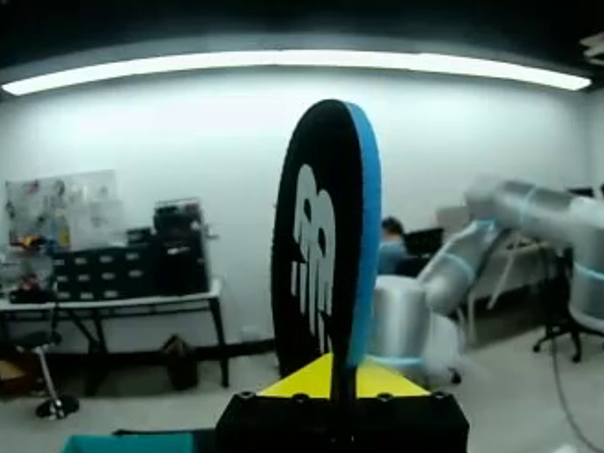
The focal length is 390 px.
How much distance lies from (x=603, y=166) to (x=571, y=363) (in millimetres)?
3045

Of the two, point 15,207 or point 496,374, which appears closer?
point 496,374

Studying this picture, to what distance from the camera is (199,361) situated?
3.20 metres

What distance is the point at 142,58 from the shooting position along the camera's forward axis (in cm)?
252.7

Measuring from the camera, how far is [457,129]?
3513 millimetres

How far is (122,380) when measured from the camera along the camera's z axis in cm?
282.5

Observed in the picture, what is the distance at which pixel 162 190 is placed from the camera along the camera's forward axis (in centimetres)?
306.7

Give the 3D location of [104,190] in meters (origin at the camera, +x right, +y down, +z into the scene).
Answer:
(-1.673, -0.280, 2.966)

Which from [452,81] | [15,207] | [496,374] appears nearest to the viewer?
[496,374]

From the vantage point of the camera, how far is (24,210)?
9.428 feet

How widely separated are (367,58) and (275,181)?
4.163 ft

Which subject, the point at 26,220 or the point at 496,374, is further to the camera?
the point at 26,220

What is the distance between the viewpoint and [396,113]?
3.40 meters

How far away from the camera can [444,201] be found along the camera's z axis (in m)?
3.50

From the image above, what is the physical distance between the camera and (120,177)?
9.878 ft

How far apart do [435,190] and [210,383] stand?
259.5cm

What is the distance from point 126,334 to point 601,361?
12.622ft

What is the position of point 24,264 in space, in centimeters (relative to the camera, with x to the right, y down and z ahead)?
(-246.5, 35.8, 279.4)

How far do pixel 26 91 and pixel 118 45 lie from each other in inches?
37.53

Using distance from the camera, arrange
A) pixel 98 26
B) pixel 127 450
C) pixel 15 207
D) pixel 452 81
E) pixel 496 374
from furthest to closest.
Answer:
1. pixel 452 81
2. pixel 15 207
3. pixel 98 26
4. pixel 496 374
5. pixel 127 450

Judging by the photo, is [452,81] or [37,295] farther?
[452,81]

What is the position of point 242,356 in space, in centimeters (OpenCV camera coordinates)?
(-54.6, 114.7, 329.6)

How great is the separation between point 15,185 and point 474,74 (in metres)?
4.66
